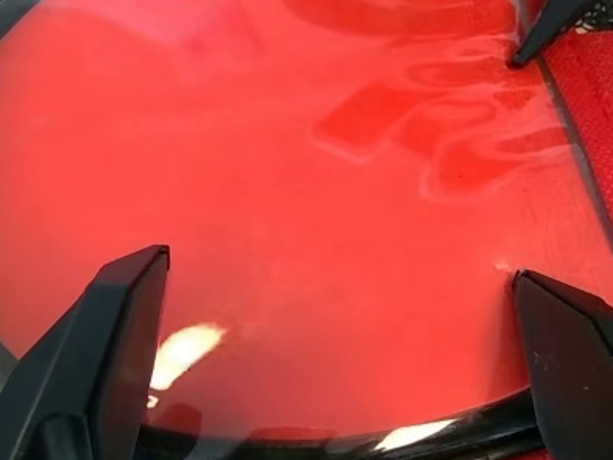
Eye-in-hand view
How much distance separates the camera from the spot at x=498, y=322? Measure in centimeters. roughly 12.1 centimeters
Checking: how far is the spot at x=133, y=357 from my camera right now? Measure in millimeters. roughly 98 millimeters
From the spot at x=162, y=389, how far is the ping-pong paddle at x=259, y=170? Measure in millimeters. roughly 53 millimeters
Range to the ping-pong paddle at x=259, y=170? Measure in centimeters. roughly 14.0 centimeters
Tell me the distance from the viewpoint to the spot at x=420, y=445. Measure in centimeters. roughly 11.0 centimeters
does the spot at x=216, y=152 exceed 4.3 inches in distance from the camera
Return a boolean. true
